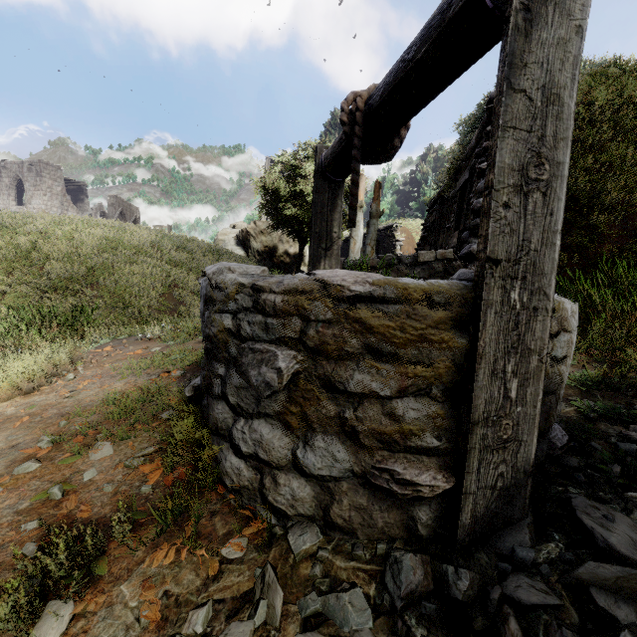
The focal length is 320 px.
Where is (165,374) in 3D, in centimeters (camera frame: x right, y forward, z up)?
(-141, 293, -52)

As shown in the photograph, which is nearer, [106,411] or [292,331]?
[292,331]

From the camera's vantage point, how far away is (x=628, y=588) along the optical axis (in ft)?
2.84

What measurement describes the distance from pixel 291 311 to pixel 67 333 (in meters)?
5.85

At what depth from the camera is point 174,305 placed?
22.3 feet

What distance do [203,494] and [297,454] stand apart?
1.83ft

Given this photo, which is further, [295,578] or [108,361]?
[108,361]

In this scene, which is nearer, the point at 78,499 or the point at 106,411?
the point at 78,499

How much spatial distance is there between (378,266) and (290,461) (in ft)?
10.7

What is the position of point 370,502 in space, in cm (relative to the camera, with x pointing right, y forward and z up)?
(18, 109, -63)

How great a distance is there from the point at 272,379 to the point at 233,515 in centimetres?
53

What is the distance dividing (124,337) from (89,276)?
229 centimetres

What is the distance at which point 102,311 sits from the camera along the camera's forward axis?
19.8 ft

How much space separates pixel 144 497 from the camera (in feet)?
4.61

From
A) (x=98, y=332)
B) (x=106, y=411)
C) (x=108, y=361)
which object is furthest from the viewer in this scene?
(x=98, y=332)

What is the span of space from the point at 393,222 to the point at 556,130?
58.4 feet

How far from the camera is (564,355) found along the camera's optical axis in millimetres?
1318

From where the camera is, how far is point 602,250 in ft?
11.7

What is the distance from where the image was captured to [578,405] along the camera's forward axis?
1.76 meters

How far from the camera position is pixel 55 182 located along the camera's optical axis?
101ft

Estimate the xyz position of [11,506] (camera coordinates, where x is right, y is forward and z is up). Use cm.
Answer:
(-138, 144, -85)

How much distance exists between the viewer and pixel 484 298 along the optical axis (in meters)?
0.97

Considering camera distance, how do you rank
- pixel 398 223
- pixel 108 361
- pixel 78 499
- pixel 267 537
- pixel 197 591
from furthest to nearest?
pixel 398 223
pixel 108 361
pixel 78 499
pixel 267 537
pixel 197 591
